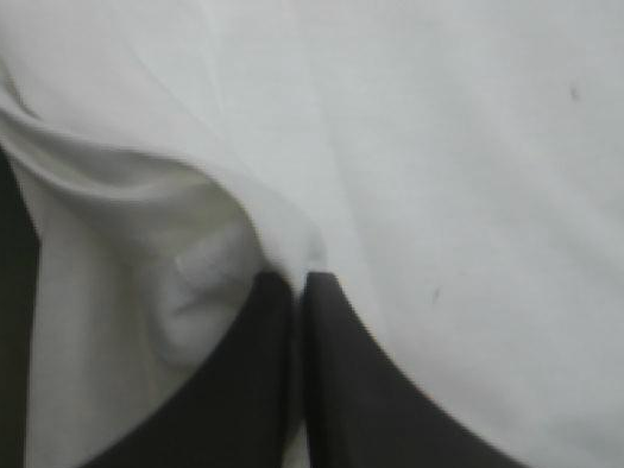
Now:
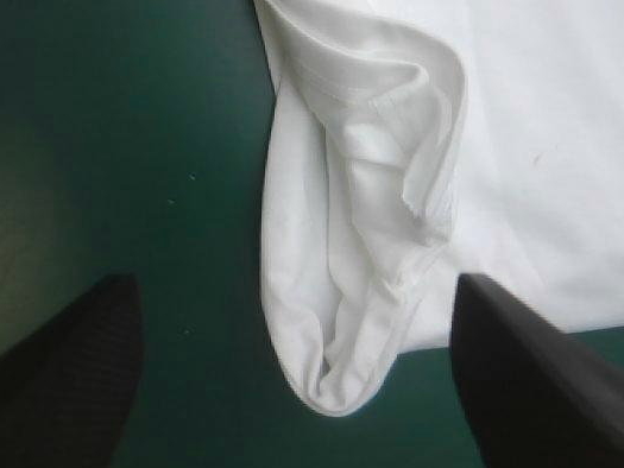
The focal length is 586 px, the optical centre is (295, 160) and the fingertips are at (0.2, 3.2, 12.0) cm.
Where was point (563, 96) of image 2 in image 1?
[465, 197]
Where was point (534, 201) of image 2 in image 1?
[439, 356]
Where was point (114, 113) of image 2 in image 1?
out of view
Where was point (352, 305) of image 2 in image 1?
out of view
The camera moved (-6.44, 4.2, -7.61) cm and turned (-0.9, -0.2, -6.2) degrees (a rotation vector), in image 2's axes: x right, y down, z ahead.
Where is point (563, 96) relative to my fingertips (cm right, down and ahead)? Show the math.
In image 1: (465, 197)
Lens distortion: small
Corrected for the turn = (465, 197) rotated by (0.9, 0.2, 6.2) degrees = (463, 206)
Shift in y = 206 - 96 = 110 px
Pixels from centre = 206 - 160 = 46 px
Depth = (focal length × move down - pixels from centre × move ahead) / shift = (586 × 4.2 - 46 × (-7.61)) / 110 = (2461.2 - (-350.06)) / 110 = 2811.26 / 110 = 25.6 cm
Right of the camera ≈ 11.5 cm
Down from the camera ≈ -2.8 cm
From the fingertips = (right, down, depth) - fingertips = (11.5, -2.8, 25.6) - (0.2, 3.2, 12.0) = (11.3, -6.0, 13.6) cm
Between the fingers? no
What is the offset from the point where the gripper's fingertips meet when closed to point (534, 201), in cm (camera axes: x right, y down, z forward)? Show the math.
In image 1: (439, 356)
Lens distortion: small
Corrected for the turn = (439, 356) rotated by (0.9, 0.2, 6.2) degrees = (419, 360)
Shift in y = 360 - 201 = 159 px
Pixels from centre = 360 - 160 = 200 px
Depth = (focal length × move down - pixels from centre × move ahead) / shift = (586 × 4.2 - 200 × (-7.61)) / 159 = (2461.2 - (-1522)) / 159 = 3983.2 / 159 = 25.1 cm
Right of the camera = (x - centre x) × depth / focal length = (534 - 295) × 25.1 / 586 = 10.2 cm
Down from the camera = (y - centre y) × depth / focal length = (201 - 160) × 25.1 / 586 = 1.8 cm
From the fingertips = (right, down, depth) - fingertips = (10.2, 1.8, 25.1) - (0.2, 3.2, 12.0) = (10.0, -1.4, 13.1) cm
Between the fingers? no
